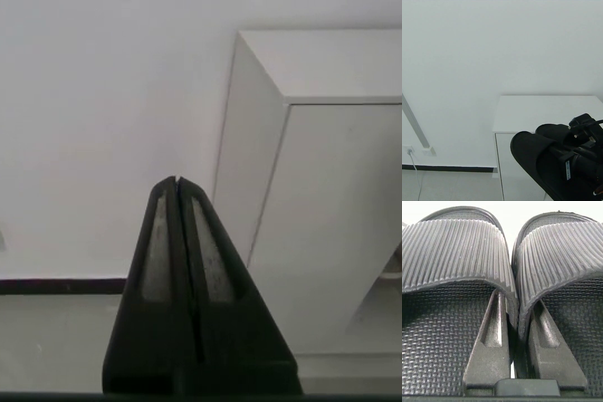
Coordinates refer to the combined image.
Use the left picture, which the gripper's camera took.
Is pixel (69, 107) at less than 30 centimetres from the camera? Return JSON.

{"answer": false}

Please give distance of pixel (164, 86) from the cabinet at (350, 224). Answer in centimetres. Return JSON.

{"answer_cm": 42.4}

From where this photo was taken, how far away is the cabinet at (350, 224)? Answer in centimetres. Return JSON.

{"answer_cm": 63.2}

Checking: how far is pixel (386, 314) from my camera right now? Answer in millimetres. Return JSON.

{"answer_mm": 1063}

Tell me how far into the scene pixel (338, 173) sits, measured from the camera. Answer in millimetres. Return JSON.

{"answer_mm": 553}

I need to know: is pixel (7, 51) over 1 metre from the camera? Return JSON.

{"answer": false}

